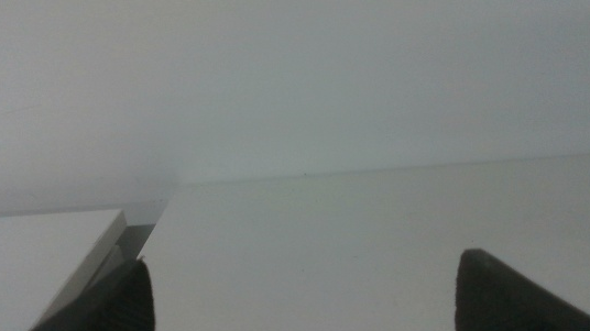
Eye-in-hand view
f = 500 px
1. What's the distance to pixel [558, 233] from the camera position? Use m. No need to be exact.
About 0.47 m from the camera.
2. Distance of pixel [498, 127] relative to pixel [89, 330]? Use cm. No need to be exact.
Around 61 cm.
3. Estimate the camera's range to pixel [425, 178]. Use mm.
It's 612 mm away.
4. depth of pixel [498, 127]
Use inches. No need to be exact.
Its depth is about 24 in.
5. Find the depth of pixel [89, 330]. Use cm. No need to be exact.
Roughly 9 cm.
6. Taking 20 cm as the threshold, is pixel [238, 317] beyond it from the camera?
Yes.
